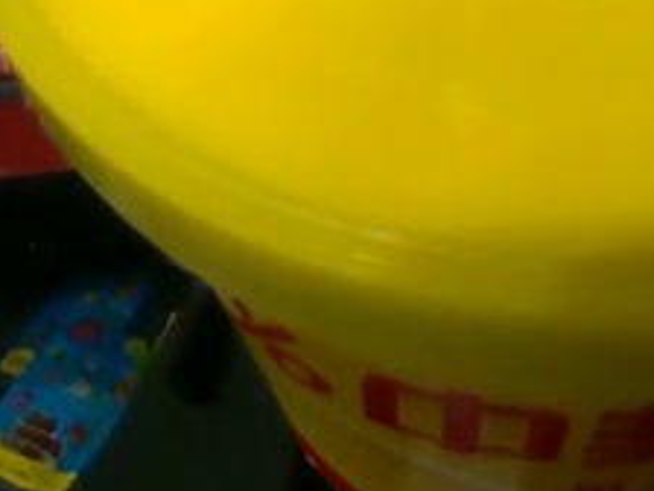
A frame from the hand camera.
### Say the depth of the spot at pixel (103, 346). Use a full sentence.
The distance from the camera to the spot at pixel (103, 346) is 94.6 cm.

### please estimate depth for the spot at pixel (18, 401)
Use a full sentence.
The spot at pixel (18, 401) is at a depth of 91.8 cm.

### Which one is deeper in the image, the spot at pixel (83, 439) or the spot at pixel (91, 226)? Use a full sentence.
Comparing the spot at pixel (91, 226) with the spot at pixel (83, 439), the object at greater depth is the spot at pixel (91, 226).

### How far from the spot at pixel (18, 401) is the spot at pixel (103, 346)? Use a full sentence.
The distance from the spot at pixel (103, 346) to the spot at pixel (18, 401) is 8.5 cm.

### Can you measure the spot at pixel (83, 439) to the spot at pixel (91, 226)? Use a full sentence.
The real-world distance between the spot at pixel (83, 439) and the spot at pixel (91, 226) is approximately 25.3 cm.

